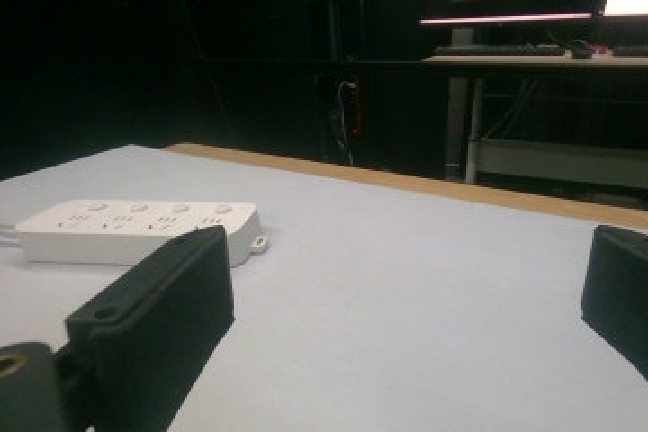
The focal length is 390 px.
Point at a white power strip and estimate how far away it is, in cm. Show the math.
Pixel: (135, 224)
Edges: (15, 233), (263, 233)
Apparent span = 263 - 15 = 248 px
Real span ≈ 20.8 cm
Distance = focal length × real span / apparent span = 390 × 20.8 / 248 = 32.7 cm
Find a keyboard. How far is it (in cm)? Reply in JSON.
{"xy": [515, 49], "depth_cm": 142.8}
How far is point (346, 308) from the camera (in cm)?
27.9
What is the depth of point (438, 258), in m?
0.335
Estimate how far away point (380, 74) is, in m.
1.201
